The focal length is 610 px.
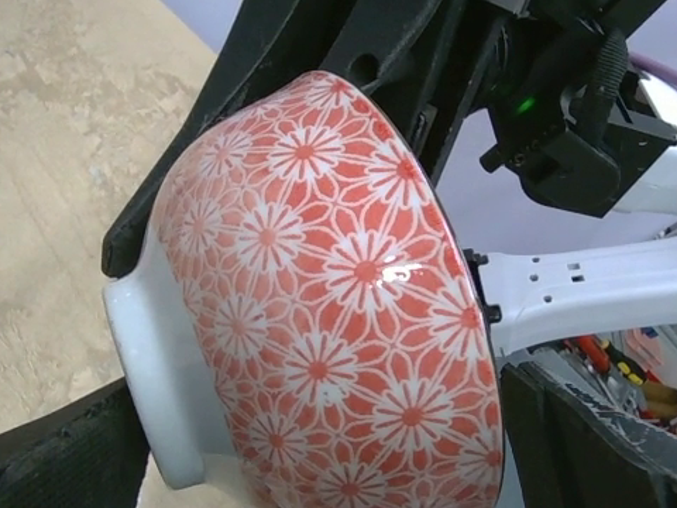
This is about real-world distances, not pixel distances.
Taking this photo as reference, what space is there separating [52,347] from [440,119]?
0.907ft

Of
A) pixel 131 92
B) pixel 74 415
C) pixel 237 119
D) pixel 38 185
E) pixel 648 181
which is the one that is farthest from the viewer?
pixel 131 92

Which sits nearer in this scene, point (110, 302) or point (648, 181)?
point (110, 302)

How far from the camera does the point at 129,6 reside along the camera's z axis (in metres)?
0.58

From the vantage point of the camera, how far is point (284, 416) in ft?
0.33

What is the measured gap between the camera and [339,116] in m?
0.12

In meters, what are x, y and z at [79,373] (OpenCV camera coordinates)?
(-0.152, 0.070, 0.362)

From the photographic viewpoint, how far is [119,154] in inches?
18.64

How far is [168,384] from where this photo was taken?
0.12 metres

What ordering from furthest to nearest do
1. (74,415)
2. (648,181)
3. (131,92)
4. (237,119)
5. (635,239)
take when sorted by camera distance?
(635,239), (131,92), (648,181), (237,119), (74,415)

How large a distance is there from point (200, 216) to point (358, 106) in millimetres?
36

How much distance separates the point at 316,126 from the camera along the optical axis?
11.6 cm

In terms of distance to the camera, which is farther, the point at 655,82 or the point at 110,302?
the point at 655,82

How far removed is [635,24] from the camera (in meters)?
0.24

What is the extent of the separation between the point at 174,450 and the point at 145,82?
0.48 metres

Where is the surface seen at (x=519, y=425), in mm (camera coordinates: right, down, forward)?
(40, 38, 131)

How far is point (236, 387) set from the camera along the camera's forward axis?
10.5cm

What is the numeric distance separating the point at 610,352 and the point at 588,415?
3.016 feet

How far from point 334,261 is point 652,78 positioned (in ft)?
0.93

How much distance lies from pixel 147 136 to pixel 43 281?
172 mm

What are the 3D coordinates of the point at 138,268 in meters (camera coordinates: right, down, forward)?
(-0.039, 0.003, 0.122)

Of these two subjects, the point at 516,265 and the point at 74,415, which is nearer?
the point at 74,415

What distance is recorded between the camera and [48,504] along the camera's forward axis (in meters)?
0.09
